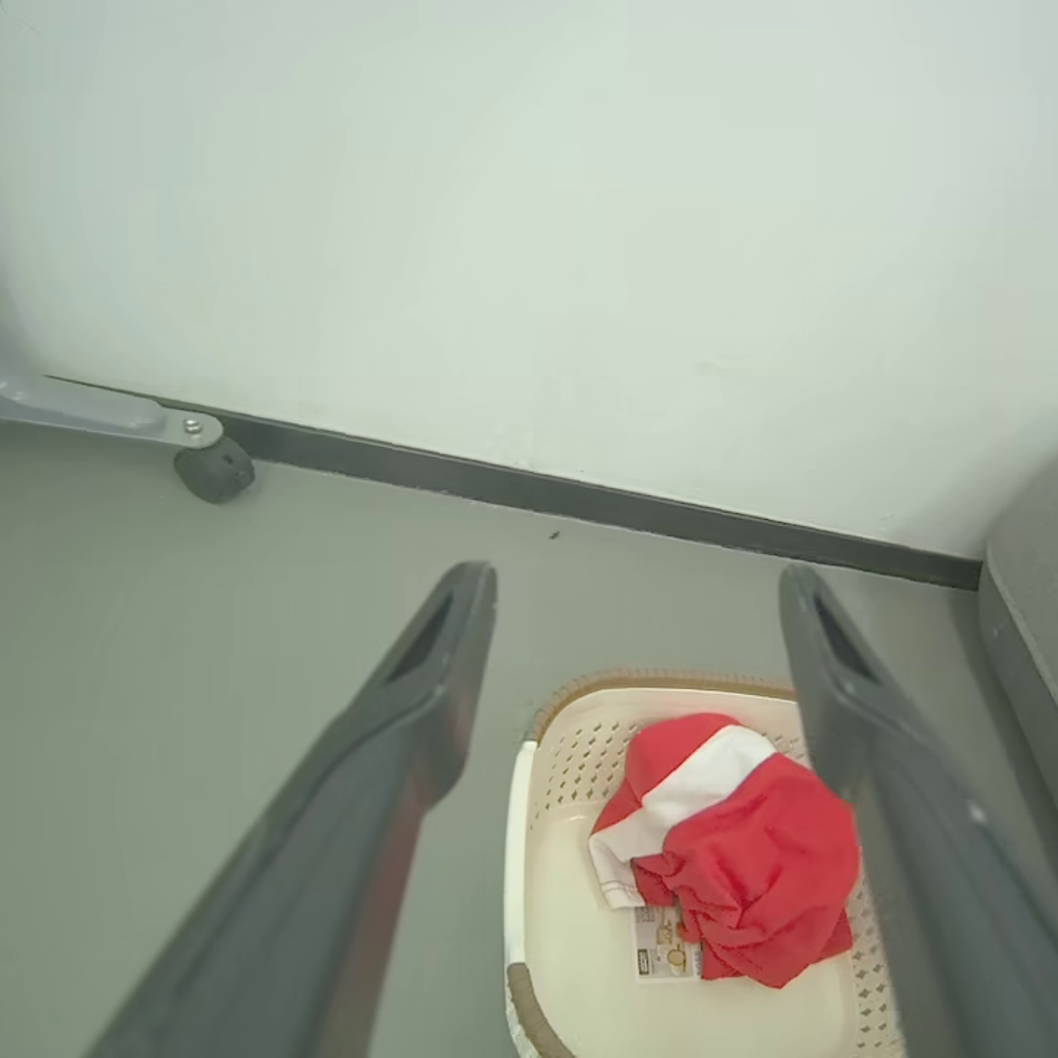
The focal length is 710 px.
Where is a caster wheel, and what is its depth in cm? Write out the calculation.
Location: (212, 468)
Endpoints: (184, 482), (251, 461)
Size in pixels = sqrt((251 - 184)**2 + (482 - 461)**2) = 70 px
Physical size ~ 6.3 cm
Depth = focal length * physical size / size in pixels = 710 * 6.3 / 70 = 63.9 cm
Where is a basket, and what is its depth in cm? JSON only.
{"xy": [585, 1011], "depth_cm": 46.5}
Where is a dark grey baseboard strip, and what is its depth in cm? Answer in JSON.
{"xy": [297, 445], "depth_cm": 69.2}
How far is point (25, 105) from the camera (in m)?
0.47
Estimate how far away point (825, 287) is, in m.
0.60
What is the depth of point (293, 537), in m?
0.65
